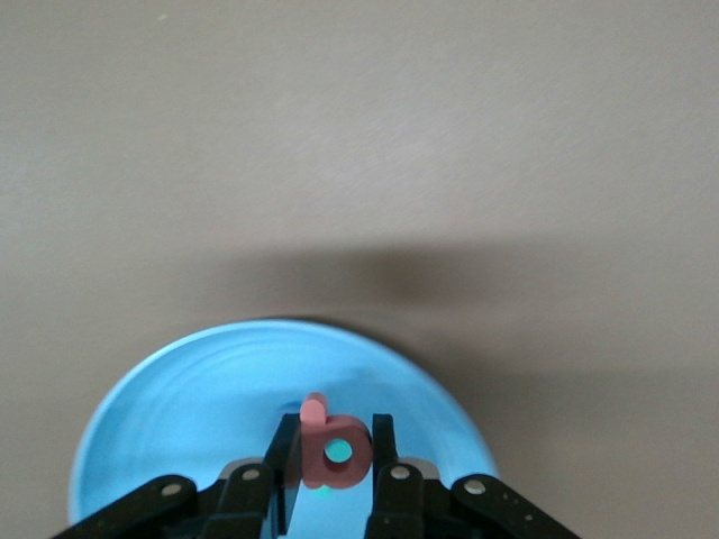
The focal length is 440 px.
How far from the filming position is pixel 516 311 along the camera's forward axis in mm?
199

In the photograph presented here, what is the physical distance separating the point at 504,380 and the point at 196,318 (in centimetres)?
15.0

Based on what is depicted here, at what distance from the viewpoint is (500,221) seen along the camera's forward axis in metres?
0.193

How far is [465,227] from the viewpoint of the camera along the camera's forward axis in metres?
0.194

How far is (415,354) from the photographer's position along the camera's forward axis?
20.5 centimetres

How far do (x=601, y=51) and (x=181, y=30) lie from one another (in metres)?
0.178

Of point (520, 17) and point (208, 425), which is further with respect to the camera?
point (208, 425)

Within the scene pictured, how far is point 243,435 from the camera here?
0.210m

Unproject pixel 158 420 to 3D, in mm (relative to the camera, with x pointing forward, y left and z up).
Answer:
(207, 98, -70)

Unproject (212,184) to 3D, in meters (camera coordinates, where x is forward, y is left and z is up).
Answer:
(0.197, 0.068, 0.041)

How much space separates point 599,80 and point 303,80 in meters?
0.125

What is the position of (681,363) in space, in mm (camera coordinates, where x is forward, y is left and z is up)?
(197, -145, -41)

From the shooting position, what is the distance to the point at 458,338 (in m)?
0.202

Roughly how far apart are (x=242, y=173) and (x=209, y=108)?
3.1cm

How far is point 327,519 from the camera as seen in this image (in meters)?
0.213

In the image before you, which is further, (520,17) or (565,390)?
(565,390)

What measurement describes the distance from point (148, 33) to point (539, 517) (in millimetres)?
226

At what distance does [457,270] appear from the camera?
198 mm

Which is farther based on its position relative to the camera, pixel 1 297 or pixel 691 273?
pixel 1 297

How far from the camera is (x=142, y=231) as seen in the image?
0.203 metres
